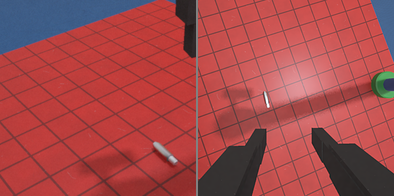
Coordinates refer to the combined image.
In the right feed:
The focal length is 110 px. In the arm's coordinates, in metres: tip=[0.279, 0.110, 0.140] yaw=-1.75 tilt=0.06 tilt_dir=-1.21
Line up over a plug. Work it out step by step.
Plug: at (266, 99)
Going straight down, the gripper lands at: (281, 109)
Error right in the image: about -0.046 m
Error up in the image: about 0.033 m
Image right, in the arm's axes = (cos(yaw), sin(yaw)) = (cos(-1.75), sin(-1.75)) = (-0.178, -0.984)
Image up, in the arm's axes = (-sin(yaw), cos(yaw)) = (0.984, -0.178)
Move = error right * image right + error up * image up = -0.046 * (-0.178, -0.984) + 0.033 * (0.984, -0.178) = (0.041, 0.039) m
Goal = tip + move = (0.279, 0.110) + (0.041, 0.039) = (0.320, 0.149) m
Distance to move = sqrt(0.041^2 + 0.039^2) = 0.057 m
Lined up to begin with (within 0.02 m)? 0.057 >= 0.02, so no
